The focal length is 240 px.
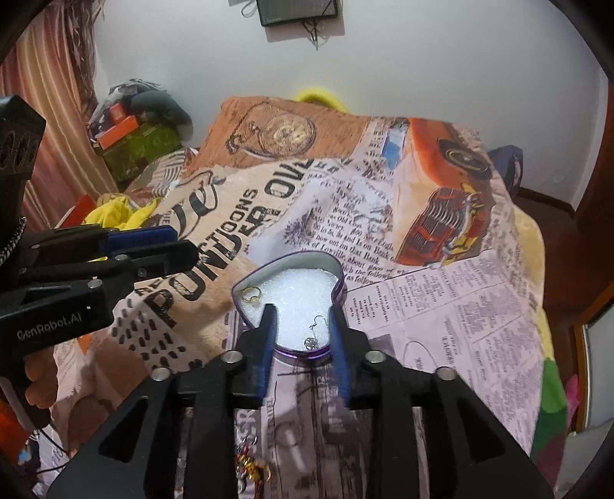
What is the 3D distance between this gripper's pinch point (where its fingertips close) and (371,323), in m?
0.096

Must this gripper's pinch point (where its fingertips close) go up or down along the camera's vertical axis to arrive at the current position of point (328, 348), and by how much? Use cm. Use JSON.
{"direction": "down", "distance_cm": 3.3}

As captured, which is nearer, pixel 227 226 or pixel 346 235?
pixel 346 235

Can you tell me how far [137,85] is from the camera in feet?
3.289

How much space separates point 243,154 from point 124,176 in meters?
1.456

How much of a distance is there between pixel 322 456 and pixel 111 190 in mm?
1987

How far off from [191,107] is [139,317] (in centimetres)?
164.5

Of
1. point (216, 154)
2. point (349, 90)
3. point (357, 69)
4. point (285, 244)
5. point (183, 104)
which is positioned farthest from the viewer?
point (183, 104)

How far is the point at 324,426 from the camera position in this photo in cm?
13.7

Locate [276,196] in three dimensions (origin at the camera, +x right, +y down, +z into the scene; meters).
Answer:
(-0.031, -0.075, 0.303)

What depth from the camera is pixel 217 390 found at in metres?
0.061

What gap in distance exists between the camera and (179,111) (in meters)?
1.245

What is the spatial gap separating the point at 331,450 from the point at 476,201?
15.45 inches

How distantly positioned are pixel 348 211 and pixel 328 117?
1.568 ft

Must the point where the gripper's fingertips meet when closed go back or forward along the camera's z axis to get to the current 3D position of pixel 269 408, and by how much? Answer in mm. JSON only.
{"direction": "forward", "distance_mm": 25}

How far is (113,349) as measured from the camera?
0.159 metres

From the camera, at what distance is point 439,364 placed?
154mm

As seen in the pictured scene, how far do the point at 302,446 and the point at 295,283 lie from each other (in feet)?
0.466

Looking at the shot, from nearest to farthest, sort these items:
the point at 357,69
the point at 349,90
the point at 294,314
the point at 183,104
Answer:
the point at 294,314 < the point at 357,69 < the point at 349,90 < the point at 183,104

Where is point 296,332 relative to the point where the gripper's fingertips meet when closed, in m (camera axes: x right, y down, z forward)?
(-0.003, 0.026, 0.052)

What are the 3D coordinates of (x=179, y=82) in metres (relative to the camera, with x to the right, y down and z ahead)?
(-0.808, -1.154, 1.132)

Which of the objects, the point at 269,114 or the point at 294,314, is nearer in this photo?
the point at 294,314

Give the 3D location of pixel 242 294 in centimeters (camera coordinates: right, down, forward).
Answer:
(-5.1, 3.6, 20.6)

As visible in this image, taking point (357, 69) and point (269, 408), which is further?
point (357, 69)

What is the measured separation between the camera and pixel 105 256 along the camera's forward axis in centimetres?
11.5

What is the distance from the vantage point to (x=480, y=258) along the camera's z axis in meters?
0.217

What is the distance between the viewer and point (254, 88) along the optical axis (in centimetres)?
113.6
